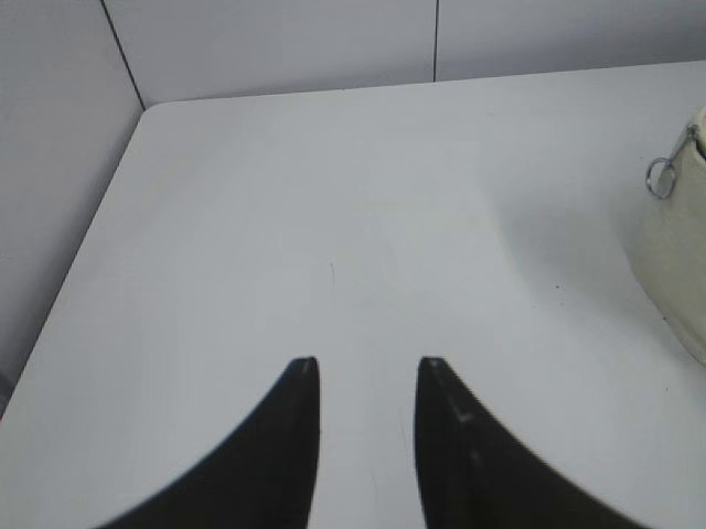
the bag at (678,236) camera depth (metres): 0.383
depth reading for pixel (569,289) (metres): 0.451
line length pixel (78,128) to the bag at (678,236) (metres): 0.559
camera-nearest of pixel (78,128) and pixel (502,479): pixel (502,479)
